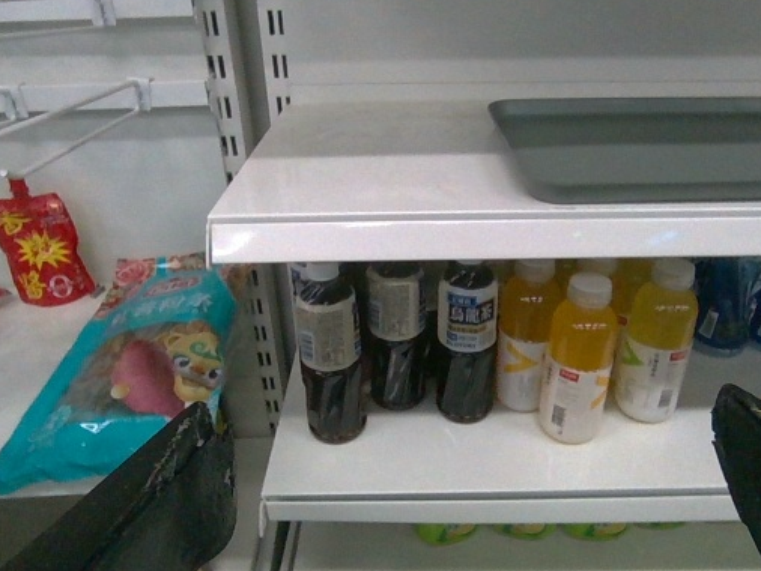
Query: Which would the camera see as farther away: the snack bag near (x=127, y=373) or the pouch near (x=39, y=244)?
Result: The pouch
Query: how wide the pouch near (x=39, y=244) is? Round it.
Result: 0.09 m
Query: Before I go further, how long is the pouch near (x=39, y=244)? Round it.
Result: 0.17 m
